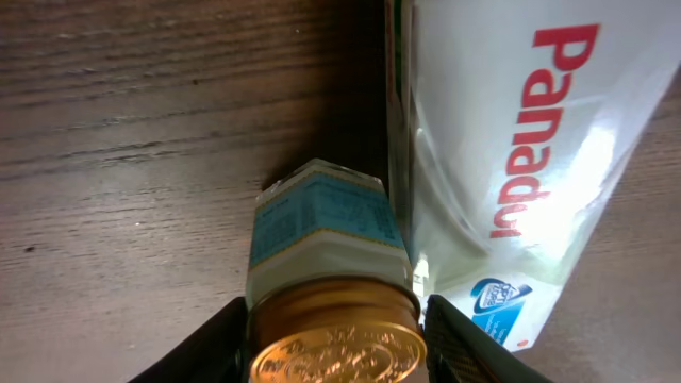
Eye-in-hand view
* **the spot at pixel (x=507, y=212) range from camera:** 8 cm
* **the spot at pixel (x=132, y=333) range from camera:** 15 cm
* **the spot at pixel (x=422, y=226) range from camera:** 8 cm
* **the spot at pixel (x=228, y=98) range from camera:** 9 cm
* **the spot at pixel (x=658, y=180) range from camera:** 12 cm
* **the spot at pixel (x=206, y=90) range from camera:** 9 cm
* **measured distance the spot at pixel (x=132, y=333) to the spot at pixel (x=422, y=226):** 14 cm
